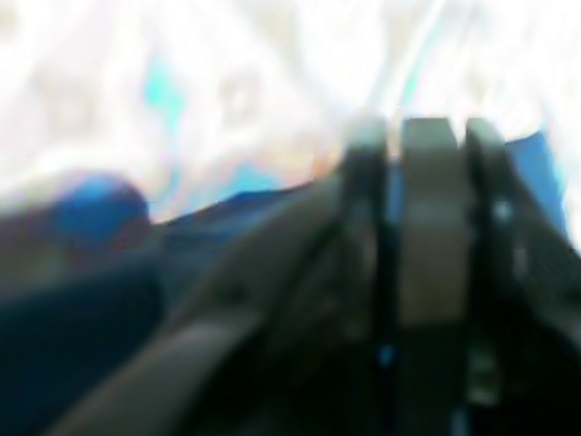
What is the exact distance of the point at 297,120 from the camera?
220 mm

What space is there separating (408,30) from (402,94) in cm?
2.1

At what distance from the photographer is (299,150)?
220 mm

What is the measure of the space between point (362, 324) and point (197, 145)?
0.11 m

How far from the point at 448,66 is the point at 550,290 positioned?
18.7 centimetres

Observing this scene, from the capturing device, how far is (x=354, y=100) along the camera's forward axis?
23.4 cm

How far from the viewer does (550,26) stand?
0.994 feet

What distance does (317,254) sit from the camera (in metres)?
0.10

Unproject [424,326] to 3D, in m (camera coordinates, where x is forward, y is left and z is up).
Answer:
(0.096, -0.016, -0.013)

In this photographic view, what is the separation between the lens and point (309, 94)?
0.22 meters

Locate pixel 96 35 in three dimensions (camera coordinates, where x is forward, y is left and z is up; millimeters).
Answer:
(183, 40, 39)

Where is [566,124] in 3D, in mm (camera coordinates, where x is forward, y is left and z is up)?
(312, -111, 38)

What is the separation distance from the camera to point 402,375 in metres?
0.10

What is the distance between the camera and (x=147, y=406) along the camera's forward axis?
0.244 feet

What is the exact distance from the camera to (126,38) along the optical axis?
18.7cm
